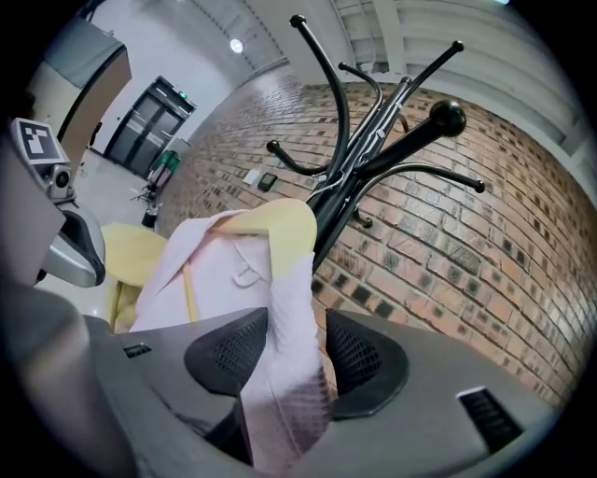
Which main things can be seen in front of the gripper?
Coat rack, pink garment, brick wall, door
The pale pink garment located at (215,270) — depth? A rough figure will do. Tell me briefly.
Somewhere near 14 cm.
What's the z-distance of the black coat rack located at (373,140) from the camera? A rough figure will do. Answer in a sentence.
It's about 14 cm away.
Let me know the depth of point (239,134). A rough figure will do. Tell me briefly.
Around 121 cm.
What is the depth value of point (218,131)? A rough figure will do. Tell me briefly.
179 cm from the camera.
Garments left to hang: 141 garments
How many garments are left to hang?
There are 141 garments left to hang.
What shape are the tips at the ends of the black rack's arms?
Round, like balls
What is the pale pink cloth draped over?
The pale pink cloth is draped over a pale yellow object.
